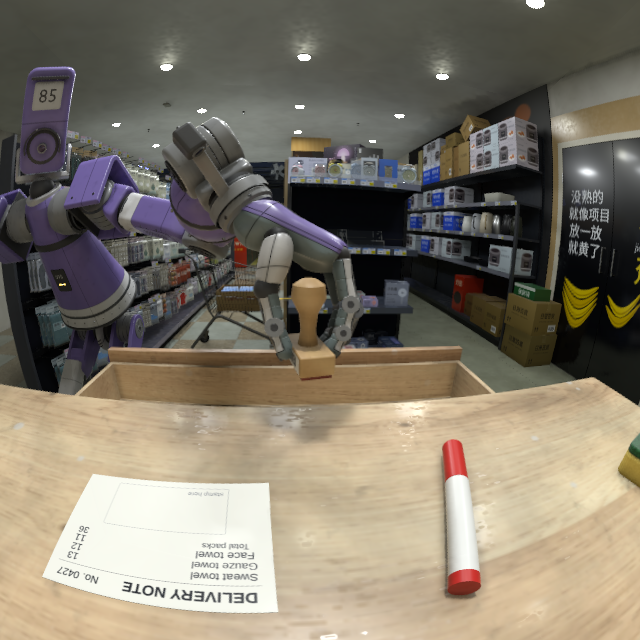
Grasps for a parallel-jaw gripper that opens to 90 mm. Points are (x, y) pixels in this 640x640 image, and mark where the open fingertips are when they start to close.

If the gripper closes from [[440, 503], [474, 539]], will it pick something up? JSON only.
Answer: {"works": false, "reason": "too_narrow"}

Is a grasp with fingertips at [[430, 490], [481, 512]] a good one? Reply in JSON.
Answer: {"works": true}

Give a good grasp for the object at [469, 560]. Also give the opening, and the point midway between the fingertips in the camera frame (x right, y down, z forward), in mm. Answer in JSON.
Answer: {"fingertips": [[428, 508], [482, 510]], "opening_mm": 40, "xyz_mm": [94, 131, 179]}

